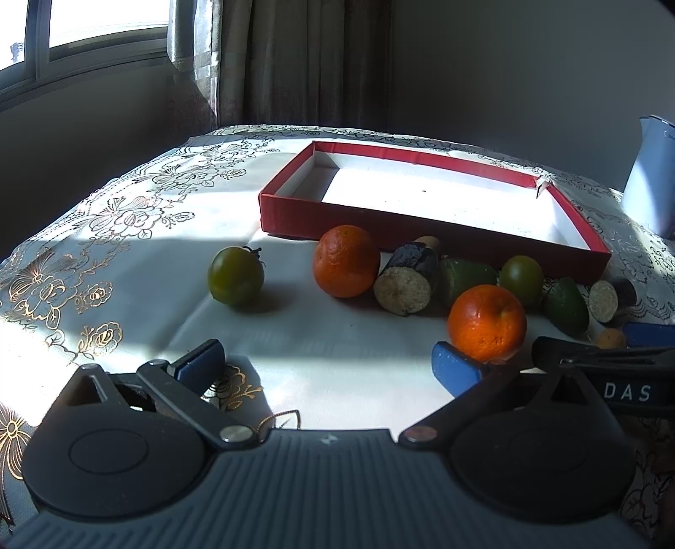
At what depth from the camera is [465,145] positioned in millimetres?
579

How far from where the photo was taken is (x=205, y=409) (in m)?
0.07

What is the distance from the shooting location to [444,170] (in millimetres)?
359

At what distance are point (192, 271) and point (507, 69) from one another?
1.32 metres

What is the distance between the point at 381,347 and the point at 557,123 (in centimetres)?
131.6

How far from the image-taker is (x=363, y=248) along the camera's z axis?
175 millimetres

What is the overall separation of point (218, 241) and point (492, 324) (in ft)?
0.66

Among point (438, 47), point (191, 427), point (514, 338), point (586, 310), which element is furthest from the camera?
point (438, 47)

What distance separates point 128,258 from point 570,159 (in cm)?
143.6

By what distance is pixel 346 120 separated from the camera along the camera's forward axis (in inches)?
43.10

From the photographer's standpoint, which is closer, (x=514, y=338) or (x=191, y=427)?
(x=191, y=427)

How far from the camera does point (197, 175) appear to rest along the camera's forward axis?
36.0cm

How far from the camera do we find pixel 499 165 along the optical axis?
19.37 inches

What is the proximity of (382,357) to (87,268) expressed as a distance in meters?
0.23

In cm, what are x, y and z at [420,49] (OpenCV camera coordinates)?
(37.3, -89.2, 102.2)

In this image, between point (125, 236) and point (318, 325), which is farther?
point (125, 236)

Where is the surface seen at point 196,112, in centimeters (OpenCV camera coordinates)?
(-31.9, -37.2, 64.1)

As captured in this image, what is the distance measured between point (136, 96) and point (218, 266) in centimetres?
73.5

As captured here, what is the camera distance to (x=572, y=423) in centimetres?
4.7

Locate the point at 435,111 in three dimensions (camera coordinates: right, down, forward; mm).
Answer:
(434, -642, 1129)

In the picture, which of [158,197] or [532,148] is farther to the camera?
[532,148]

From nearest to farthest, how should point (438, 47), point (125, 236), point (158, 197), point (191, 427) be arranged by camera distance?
point (191, 427)
point (125, 236)
point (158, 197)
point (438, 47)

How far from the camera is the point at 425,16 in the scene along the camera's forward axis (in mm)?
935
